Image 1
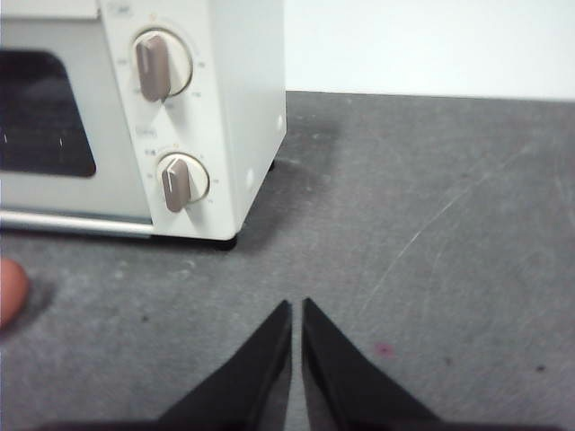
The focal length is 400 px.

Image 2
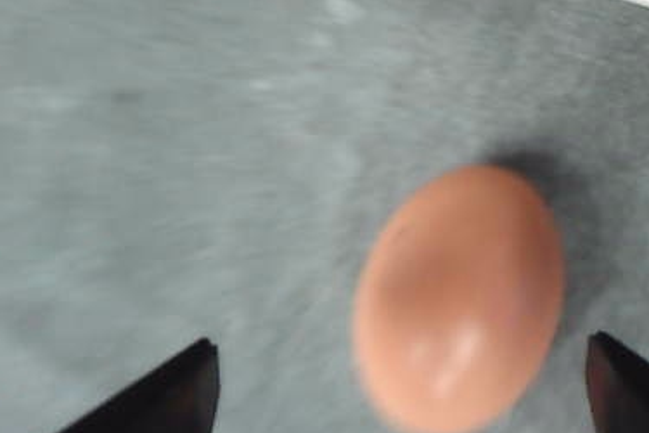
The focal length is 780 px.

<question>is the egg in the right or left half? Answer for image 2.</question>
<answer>Right.</answer>
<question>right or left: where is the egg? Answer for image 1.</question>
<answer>Left.</answer>
